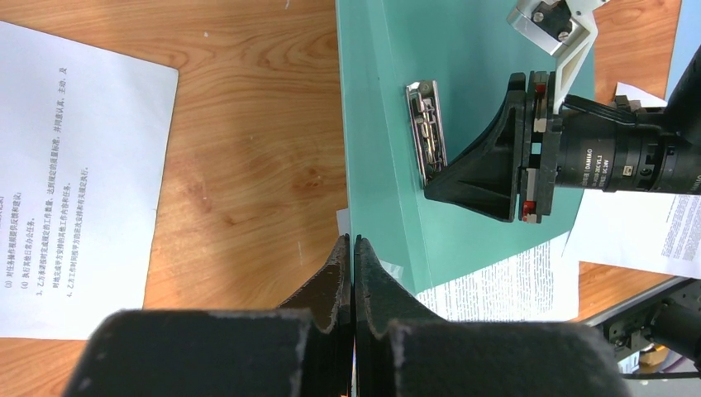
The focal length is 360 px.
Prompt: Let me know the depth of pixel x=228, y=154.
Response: 27.6cm.

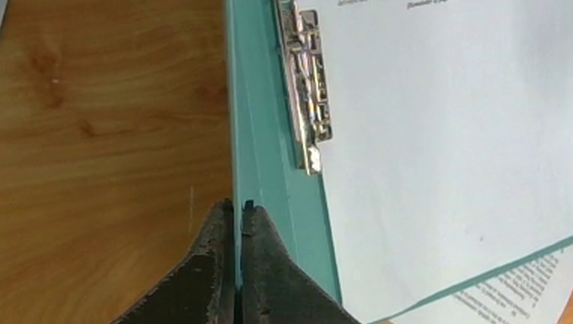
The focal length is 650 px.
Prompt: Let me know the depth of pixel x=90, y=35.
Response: 29.2cm.

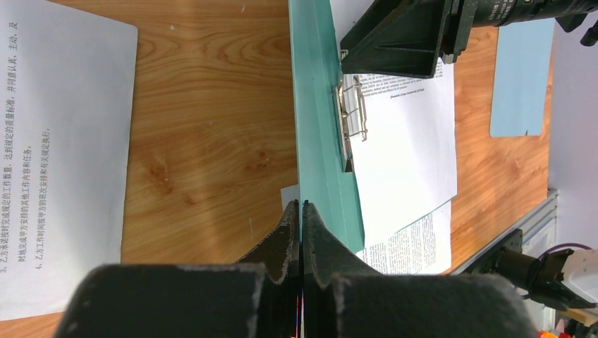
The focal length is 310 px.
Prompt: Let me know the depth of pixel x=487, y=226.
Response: 56.2cm.

